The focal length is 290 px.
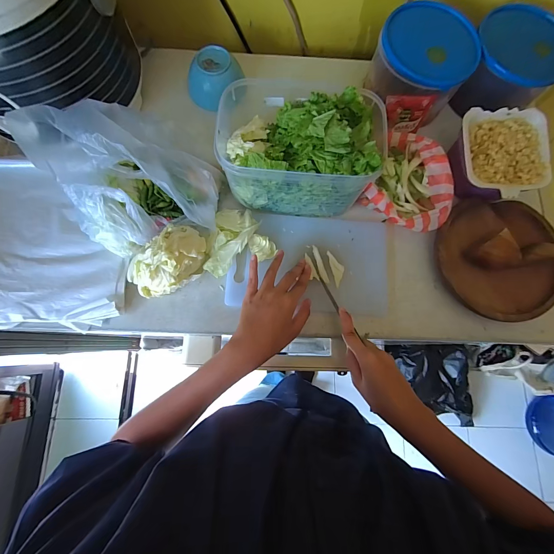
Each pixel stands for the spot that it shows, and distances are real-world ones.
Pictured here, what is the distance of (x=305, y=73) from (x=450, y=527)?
2.154ft

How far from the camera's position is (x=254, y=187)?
39.1 centimetres

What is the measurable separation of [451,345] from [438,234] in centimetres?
106.2

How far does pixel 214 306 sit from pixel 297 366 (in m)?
0.164

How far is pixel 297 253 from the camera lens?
0.445 m

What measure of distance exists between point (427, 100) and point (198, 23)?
50.6cm

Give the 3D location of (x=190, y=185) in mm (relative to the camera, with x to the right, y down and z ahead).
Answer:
(-117, -124, 397)

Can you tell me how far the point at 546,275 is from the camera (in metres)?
0.435

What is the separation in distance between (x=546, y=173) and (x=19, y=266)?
791mm

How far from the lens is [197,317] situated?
16.89 inches

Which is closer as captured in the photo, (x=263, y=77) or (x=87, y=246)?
(x=87, y=246)

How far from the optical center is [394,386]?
351 millimetres

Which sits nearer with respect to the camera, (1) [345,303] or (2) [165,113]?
(1) [345,303]

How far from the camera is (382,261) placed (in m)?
0.455

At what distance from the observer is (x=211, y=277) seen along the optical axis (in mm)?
444

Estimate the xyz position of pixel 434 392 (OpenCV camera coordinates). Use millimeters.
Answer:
(706, 518, 1309)

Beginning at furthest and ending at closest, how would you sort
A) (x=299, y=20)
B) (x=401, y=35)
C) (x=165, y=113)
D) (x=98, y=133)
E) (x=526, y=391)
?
1. (x=526, y=391)
2. (x=299, y=20)
3. (x=165, y=113)
4. (x=401, y=35)
5. (x=98, y=133)

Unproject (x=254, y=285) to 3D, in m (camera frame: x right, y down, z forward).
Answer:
(-0.030, 0.012, 0.388)

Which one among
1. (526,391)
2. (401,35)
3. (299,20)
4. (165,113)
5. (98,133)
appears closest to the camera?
(98,133)

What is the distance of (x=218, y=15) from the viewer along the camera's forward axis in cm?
61.2

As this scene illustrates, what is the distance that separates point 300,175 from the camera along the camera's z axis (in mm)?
363

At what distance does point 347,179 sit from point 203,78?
319 millimetres

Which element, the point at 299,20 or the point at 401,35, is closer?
the point at 401,35
